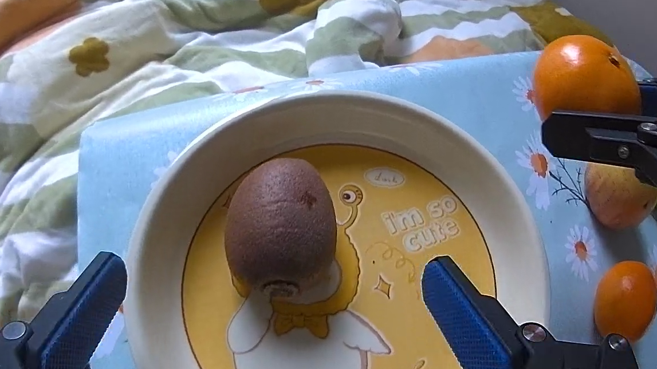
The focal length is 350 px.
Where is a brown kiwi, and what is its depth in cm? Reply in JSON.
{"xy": [279, 227], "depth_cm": 13.8}
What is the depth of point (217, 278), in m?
0.160
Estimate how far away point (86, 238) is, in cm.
17.3
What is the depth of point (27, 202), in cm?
36.6
